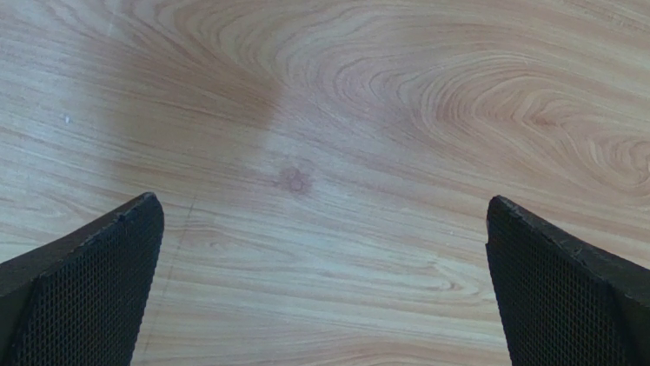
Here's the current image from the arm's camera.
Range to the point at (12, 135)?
211 mm
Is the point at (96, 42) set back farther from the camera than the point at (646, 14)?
No
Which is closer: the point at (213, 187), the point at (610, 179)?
The point at (213, 187)
